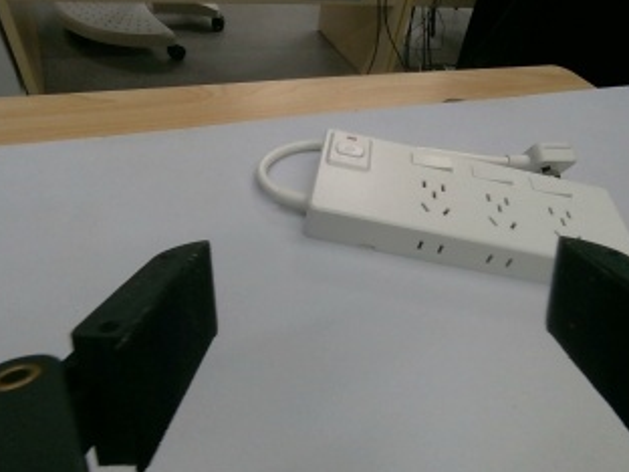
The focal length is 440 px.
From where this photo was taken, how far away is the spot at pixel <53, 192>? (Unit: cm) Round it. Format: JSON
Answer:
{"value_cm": 27}
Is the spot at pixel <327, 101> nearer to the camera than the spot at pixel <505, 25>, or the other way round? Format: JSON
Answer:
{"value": "spot at pixel <327, 101>"}
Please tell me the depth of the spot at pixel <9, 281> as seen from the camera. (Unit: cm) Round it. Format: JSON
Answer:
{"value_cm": 22}
